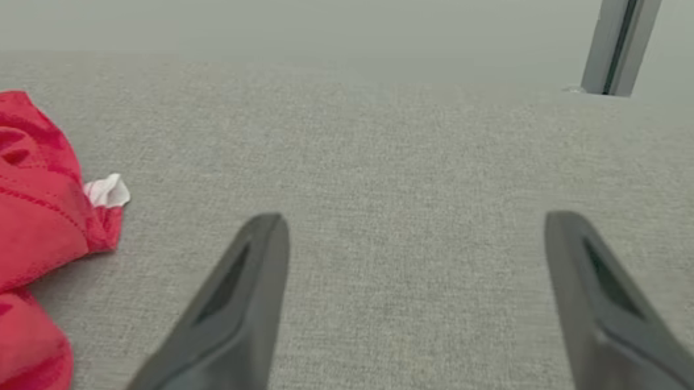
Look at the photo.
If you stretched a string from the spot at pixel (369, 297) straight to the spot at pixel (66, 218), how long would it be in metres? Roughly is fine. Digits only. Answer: 0.12
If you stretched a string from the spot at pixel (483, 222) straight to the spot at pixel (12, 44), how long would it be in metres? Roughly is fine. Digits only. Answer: 0.77
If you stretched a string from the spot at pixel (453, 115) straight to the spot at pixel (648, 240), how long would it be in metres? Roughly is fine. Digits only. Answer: 0.16
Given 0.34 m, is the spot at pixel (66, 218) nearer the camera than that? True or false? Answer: True
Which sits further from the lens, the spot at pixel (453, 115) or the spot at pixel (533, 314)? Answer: spot at pixel (453, 115)
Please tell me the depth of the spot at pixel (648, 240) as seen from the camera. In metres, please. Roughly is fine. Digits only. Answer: 0.29
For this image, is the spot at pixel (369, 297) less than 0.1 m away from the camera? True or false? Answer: False
